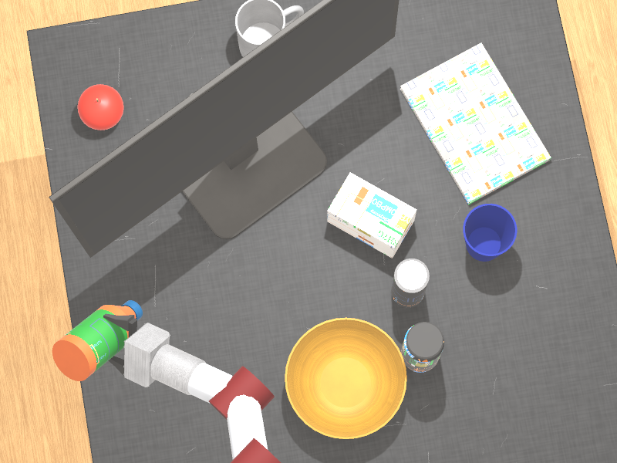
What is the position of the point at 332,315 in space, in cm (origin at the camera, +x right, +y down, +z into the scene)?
(3.7, 13.2, 263.5)

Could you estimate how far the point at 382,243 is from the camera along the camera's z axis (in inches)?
102.09

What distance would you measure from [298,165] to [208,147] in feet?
0.885

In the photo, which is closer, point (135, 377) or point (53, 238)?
point (135, 377)

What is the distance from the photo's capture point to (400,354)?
8.406 feet

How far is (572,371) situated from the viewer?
261.1 cm

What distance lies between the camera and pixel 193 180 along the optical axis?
2.549 metres

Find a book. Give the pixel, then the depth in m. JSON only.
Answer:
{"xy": [475, 123], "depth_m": 2.684}

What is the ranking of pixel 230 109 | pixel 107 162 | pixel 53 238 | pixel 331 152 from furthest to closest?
pixel 53 238 > pixel 331 152 > pixel 230 109 > pixel 107 162

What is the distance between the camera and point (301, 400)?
2576 mm

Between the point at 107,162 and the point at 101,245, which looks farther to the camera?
the point at 101,245

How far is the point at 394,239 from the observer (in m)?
2.579

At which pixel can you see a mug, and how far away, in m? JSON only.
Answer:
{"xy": [261, 22], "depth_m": 2.739}

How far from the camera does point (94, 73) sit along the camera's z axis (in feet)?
8.949

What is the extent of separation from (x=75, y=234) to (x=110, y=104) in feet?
1.113

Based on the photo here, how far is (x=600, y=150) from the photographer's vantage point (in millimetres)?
3461

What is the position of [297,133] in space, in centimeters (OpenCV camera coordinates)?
(-1.8, -15.7, 269.1)

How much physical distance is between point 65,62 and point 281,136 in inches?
14.85

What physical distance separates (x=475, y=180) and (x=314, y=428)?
477mm
